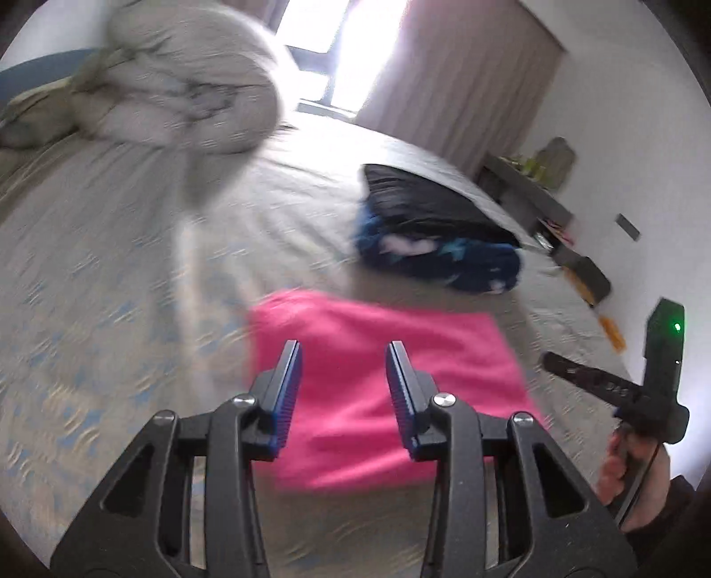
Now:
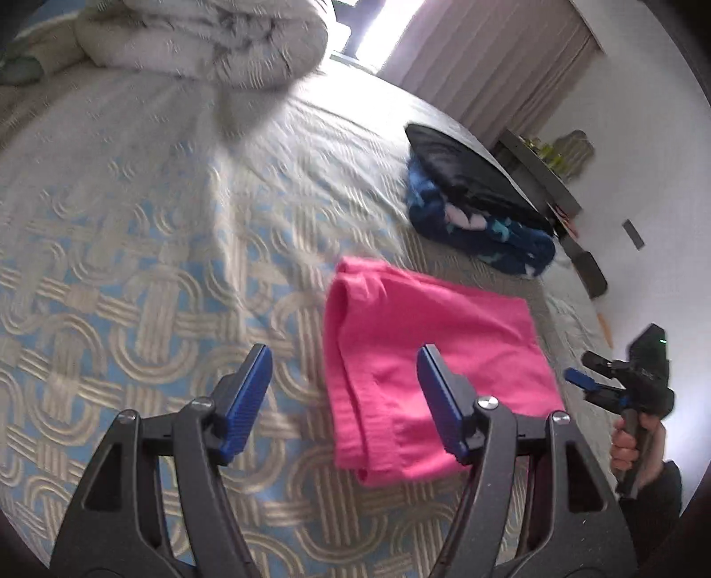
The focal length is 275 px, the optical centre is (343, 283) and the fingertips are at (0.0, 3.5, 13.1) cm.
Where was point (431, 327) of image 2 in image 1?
[374, 348]
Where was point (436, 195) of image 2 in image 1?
[377, 228]
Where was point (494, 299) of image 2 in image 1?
[450, 317]
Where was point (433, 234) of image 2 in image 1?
[383, 266]
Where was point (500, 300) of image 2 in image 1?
[457, 317]
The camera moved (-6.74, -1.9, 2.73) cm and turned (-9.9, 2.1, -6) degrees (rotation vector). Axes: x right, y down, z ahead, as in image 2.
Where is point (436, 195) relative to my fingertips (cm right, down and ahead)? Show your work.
In image 1: (377, 228)
Lens distortion: too large to triangulate
Estimated depth ≈ 28.7 cm
Right of the camera ≈ 10.6 cm
Down from the camera ≈ -9.9 cm
Offset = (right, down, depth) − fingertips = (10.6, -9.9, 28.7) − (0.0, 3.5, 13.1) = (10.6, -13.4, 15.6) cm
Between the fingers? no
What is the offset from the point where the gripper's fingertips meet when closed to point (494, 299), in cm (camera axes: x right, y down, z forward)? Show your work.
In image 1: (450, 317)
Lens distortion: too large to triangulate
Estimated depth ≈ 27.6 cm
Right of the camera ≈ 17.2 cm
Down from the camera ≈ 1.9 cm
Offset = (right, down, depth) − fingertips = (17.2, 1.9, 27.6) − (0.0, 3.5, 13.1) = (17.2, -1.6, 14.5) cm
Between the fingers? no
